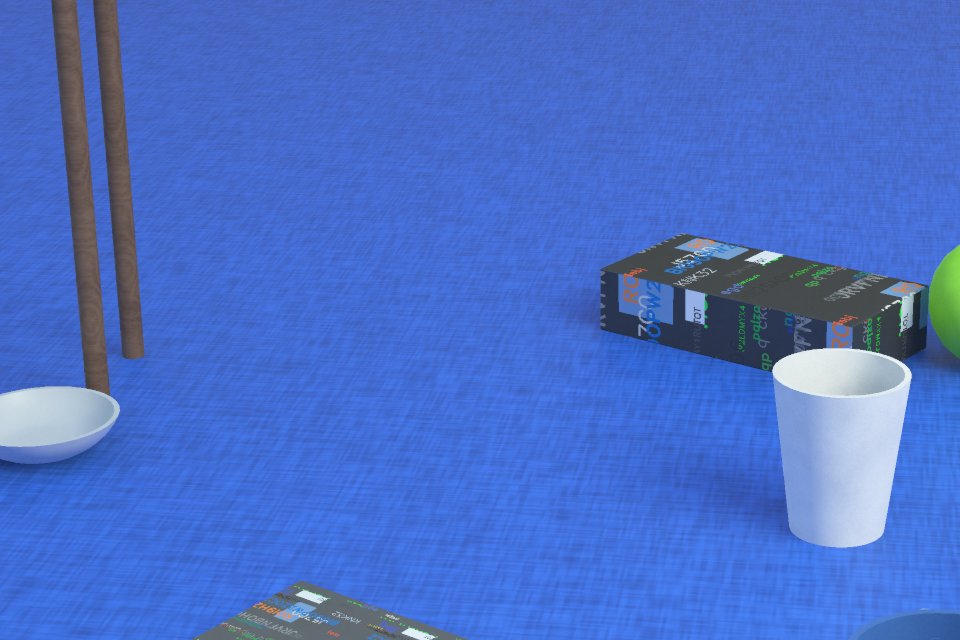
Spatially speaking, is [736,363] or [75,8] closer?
[75,8]

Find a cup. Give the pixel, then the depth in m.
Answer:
(839,441), 1.077 m

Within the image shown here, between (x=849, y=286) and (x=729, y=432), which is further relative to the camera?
(x=849, y=286)

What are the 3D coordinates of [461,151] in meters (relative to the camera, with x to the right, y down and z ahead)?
(-0.015, -0.135, 1.798)

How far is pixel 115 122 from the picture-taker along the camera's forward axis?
132.3cm

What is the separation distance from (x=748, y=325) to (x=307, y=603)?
1.312 ft

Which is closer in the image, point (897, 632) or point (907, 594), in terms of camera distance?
point (897, 632)

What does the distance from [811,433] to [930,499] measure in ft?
0.358

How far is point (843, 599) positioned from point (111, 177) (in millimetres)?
527

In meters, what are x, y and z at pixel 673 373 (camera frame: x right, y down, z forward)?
(0.114, 0.032, 1.329)

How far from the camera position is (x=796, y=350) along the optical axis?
1.310 meters

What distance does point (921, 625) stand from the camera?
0.871 meters

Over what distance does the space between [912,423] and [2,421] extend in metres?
0.508

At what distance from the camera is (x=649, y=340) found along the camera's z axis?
4.524 feet

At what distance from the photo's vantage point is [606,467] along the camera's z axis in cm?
120.2

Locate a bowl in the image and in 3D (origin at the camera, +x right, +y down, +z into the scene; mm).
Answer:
(53,422), at (-240, 58, 1267)

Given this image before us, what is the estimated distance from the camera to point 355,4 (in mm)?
2342

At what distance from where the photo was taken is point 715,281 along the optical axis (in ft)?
4.460

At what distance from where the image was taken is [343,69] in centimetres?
207.1
